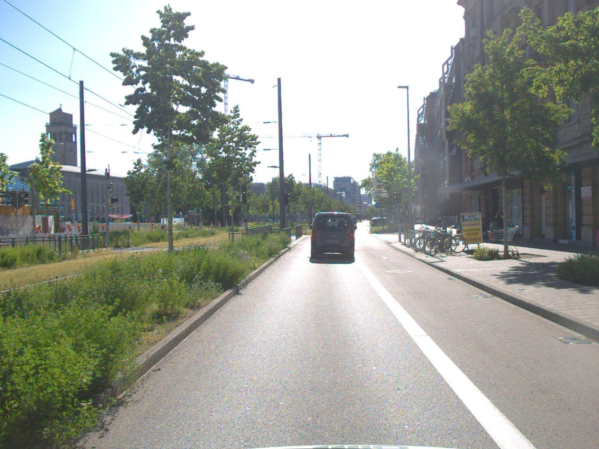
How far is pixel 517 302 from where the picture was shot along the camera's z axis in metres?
11.4

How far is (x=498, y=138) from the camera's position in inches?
837

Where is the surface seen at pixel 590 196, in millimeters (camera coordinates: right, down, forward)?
(11885, -1099, 24191)

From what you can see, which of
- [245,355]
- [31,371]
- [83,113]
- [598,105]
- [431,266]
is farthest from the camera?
[83,113]

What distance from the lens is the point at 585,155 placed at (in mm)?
21015

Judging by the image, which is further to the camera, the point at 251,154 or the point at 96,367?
the point at 251,154

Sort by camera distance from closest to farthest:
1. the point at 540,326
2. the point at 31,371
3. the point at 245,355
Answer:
the point at 31,371 → the point at 245,355 → the point at 540,326

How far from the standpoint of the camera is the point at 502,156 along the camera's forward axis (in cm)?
2116

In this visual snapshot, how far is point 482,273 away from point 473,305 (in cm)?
492

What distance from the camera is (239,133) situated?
2396 cm

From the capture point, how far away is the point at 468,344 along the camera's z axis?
7.58 metres

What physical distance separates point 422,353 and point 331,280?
8487 mm

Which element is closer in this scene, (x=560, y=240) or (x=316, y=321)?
(x=316, y=321)

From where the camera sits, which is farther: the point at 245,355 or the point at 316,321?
the point at 316,321

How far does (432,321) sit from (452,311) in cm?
116

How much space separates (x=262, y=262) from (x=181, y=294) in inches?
389

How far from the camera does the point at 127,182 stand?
46702 millimetres

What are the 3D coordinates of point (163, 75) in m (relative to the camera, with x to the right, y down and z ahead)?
(-2.89, -3.03, 13.05)

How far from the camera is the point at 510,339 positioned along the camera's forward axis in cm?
790

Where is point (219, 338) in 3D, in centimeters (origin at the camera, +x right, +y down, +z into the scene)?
(-104, 141, 791)

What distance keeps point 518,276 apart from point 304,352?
30.0 feet

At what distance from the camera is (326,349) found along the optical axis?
724 centimetres

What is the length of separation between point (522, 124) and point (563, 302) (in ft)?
35.1
